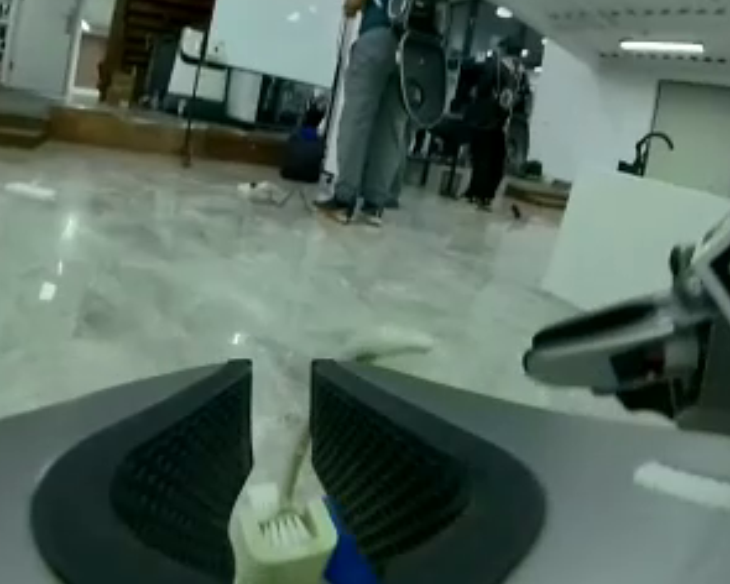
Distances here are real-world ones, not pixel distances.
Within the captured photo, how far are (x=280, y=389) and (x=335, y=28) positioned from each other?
3.014 meters

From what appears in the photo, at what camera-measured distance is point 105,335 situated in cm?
64.8

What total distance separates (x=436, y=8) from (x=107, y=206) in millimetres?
1801

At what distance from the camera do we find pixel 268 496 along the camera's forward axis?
0.487 meters

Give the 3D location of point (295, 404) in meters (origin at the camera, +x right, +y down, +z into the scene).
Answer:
(-0.119, 0.206, 0.680)

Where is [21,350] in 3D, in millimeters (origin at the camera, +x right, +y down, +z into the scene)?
(-602, 148, 517)

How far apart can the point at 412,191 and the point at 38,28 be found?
4.693m

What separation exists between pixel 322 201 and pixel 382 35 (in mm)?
925

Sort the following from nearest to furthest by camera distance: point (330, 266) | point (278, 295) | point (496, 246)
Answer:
point (278, 295)
point (330, 266)
point (496, 246)

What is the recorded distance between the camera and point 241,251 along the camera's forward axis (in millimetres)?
1230

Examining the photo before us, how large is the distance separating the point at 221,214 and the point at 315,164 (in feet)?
4.646

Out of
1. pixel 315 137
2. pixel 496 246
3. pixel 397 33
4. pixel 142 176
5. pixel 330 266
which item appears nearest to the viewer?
pixel 330 266

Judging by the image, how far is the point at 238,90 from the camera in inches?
125.63

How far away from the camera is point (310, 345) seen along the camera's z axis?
85.9 cm

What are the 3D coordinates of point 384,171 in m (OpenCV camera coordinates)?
(0.121, -0.634, 1.945)

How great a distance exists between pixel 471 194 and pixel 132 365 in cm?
342.4

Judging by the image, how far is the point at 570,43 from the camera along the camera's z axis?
4.755 meters

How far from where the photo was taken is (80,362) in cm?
56.1

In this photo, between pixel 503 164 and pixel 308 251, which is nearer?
pixel 308 251

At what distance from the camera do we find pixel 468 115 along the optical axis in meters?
3.247

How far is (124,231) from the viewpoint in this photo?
1.091 meters

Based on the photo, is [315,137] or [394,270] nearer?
[394,270]

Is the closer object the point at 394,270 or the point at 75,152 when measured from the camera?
the point at 394,270
